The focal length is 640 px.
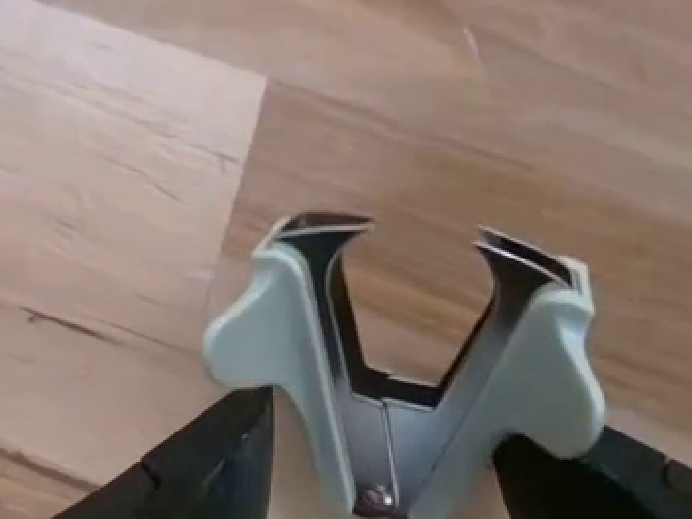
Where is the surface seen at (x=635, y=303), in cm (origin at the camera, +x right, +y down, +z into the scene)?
(4.6, 0.7, 10.1)

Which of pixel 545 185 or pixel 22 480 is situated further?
pixel 22 480

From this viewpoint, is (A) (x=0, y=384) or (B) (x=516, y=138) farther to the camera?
(A) (x=0, y=384)

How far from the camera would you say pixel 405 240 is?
0.11 m

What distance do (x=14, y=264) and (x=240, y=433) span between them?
67mm

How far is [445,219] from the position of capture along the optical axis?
0.10 meters

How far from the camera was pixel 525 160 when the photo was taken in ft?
0.33

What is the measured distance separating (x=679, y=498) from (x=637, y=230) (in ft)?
0.15

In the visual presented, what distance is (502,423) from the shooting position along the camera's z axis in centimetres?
8.2

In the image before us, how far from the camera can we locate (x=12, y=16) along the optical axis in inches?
4.52

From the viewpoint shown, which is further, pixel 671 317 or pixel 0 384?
pixel 0 384

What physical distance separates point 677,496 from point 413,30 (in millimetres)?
76

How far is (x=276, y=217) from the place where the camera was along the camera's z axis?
0.11m

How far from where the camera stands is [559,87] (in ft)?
0.33

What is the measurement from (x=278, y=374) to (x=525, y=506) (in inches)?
1.62

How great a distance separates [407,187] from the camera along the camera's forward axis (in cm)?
10.6

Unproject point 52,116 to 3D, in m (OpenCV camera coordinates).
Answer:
(-0.053, -0.026, 0.116)

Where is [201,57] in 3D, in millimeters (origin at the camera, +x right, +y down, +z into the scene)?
(-25, -34, 110)

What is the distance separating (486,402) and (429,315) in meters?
0.03

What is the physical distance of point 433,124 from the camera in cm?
10.4
